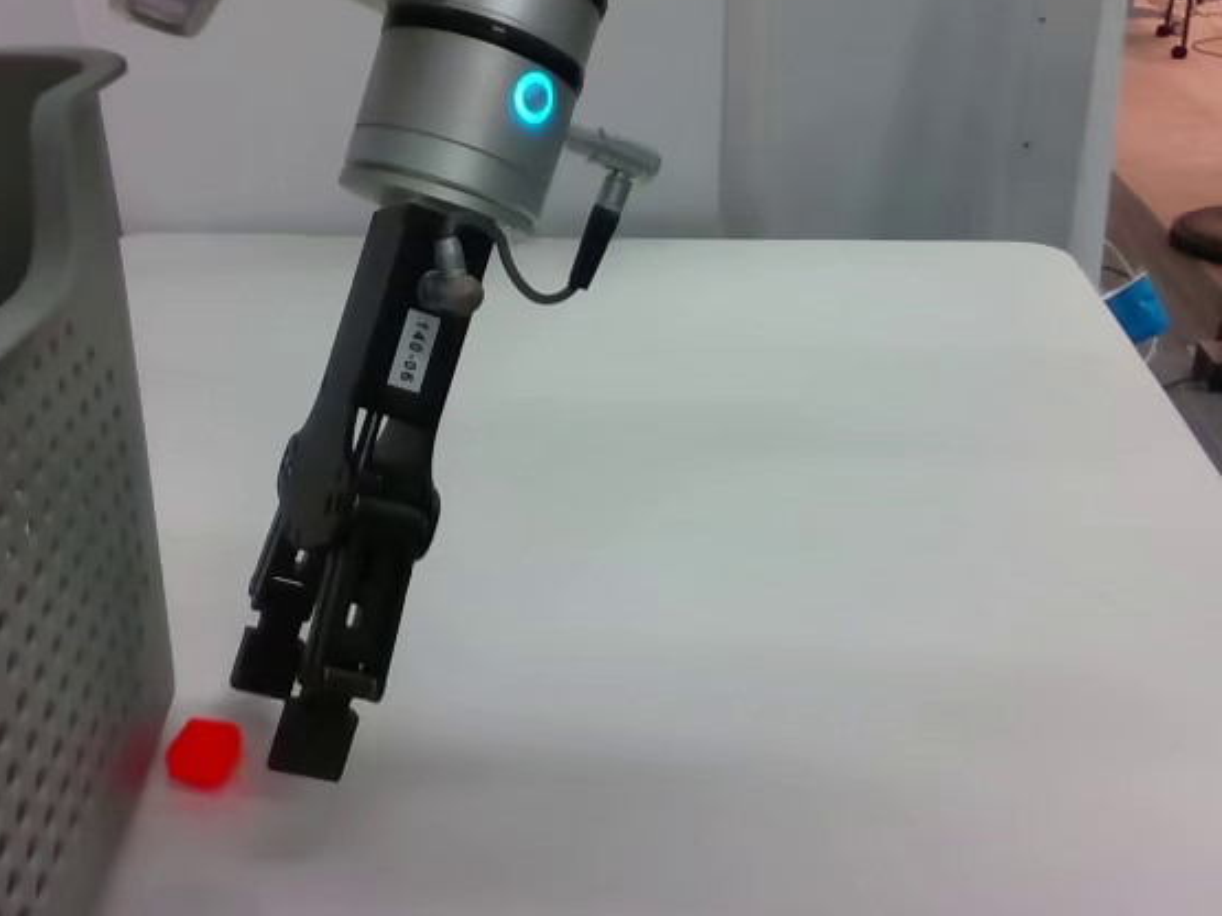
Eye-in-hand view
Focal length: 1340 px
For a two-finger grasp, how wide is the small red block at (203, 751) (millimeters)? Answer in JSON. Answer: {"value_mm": 21}
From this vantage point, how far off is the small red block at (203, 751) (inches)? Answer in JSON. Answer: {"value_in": 14.9}
